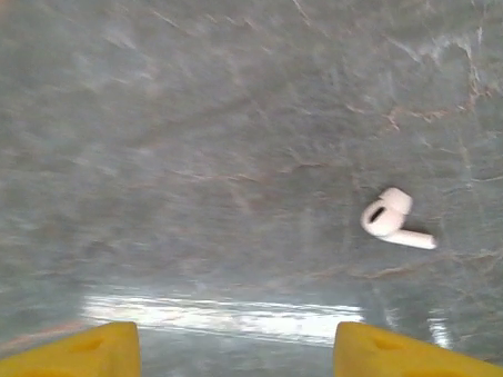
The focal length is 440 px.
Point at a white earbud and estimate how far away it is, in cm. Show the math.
Position in the image: (392, 221)
Edges: (376, 201), (423, 248)
Size in pixels = sqrt((423 - 376)^2 + (248 - 201)^2) = 66 px
Physical size: about 2.9 cm
Distance = focal length * physical size / size in pixels = 440 * 2.9 / 66 = 19.3 cm
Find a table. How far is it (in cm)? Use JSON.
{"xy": [209, 82], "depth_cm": 19.4}
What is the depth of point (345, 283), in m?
0.200
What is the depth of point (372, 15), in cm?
17.6
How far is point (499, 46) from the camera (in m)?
0.170
